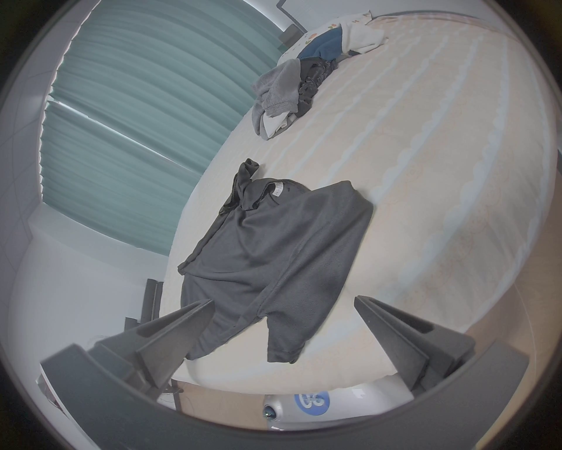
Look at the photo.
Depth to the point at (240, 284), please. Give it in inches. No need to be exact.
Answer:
The camera sees the point at (240, 284) at a depth of 10 inches.
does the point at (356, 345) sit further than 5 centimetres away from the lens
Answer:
yep
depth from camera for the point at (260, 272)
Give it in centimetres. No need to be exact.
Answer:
The distance from the camera to the point at (260, 272) is 21 centimetres.
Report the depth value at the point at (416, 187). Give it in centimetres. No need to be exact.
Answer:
The point at (416, 187) is at a depth of 11 centimetres.
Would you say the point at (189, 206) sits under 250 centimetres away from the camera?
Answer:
yep
